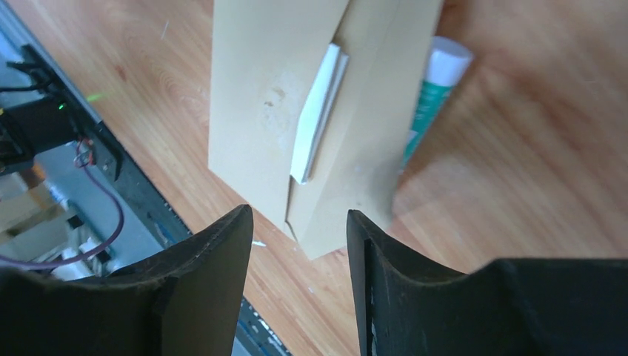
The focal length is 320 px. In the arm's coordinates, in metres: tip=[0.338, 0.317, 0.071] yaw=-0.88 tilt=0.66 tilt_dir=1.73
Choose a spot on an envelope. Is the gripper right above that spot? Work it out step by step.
Envelope: pixel (273, 35)
Where the gripper would land: (354, 164)
Error right in the picture: about -0.055 m
Error up in the picture: about 0.067 m
Picture right, in the arm's axes = (cos(yaw), sin(yaw)) = (cos(-0.88), sin(-0.88)) = (0.637, -0.771)
Picture up, in the arm's axes = (-sin(yaw), cos(yaw)) = (0.771, 0.637)
Move = error right * picture right + error up * picture up = -0.055 * (0.637, -0.771) + 0.067 * (0.771, 0.637) = (0.017, 0.085) m
New position = tip + move = (0.338, 0.317) + (0.017, 0.085) = (0.355, 0.402) m
Length of the move = sqrt(0.017^2 + 0.085^2) = 0.087 m
Lined up (within 0.02 m)? 0.087 >= 0.02, so no
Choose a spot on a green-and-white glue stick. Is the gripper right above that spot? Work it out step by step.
Green-and-white glue stick: pixel (450, 59)
Where the gripper would land: (354, 164)
Error right in the picture: about 0.046 m
Error up in the picture: about 0.068 m
Picture right, in the arm's axes = (cos(yaw), sin(yaw)) = (cos(-0.88), sin(-0.88)) = (0.637, -0.771)
Picture up, in the arm's axes = (-sin(yaw), cos(yaw)) = (0.771, 0.637)
Move = error right * picture right + error up * picture up = 0.046 * (0.637, -0.771) + 0.068 * (0.771, 0.637) = (0.082, 0.008) m
New position = tip + move = (0.338, 0.317) + (0.082, 0.008) = (0.420, 0.325) m
Length of the move = sqrt(0.082^2 + 0.008^2) = 0.082 m
Lined up (within 0.02 m)? 0.082 >= 0.02, so no
